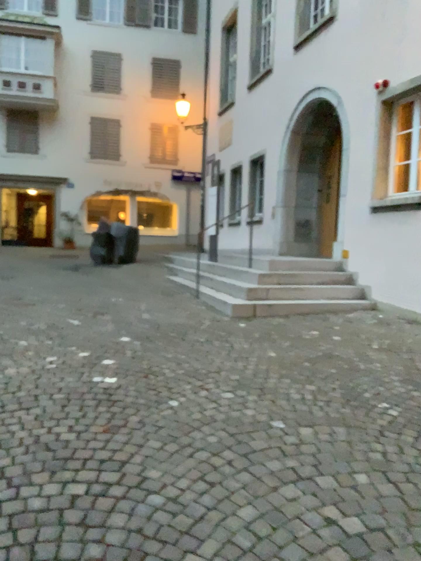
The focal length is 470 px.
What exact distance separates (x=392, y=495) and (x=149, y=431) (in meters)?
1.36

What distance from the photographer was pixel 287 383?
11.9 ft

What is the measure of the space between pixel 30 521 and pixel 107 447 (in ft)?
2.15

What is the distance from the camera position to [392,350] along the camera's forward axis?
4469mm

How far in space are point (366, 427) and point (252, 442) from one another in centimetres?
76

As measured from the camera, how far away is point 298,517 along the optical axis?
2.08 m

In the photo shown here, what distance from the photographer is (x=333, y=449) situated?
2.65 m

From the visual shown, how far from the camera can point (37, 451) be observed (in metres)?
2.56

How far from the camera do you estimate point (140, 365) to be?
394 centimetres

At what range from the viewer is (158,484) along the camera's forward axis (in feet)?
7.53

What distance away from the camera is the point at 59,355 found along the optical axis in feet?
13.6

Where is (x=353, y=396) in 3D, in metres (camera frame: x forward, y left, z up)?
(3.40, -1.03, -0.88)

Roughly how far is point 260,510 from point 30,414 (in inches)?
64.6

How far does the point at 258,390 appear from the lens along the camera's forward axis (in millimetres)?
3492

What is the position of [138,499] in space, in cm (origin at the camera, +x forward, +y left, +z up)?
(218, 33, -104)

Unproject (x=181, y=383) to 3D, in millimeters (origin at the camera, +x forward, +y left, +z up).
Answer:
(3594, 211, -832)
